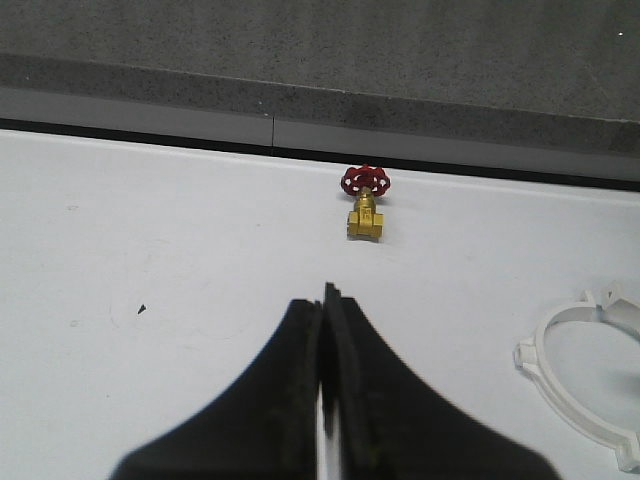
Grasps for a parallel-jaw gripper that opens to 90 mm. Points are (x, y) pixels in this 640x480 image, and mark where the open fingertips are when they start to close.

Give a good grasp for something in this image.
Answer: [[339, 210], [387, 220]]

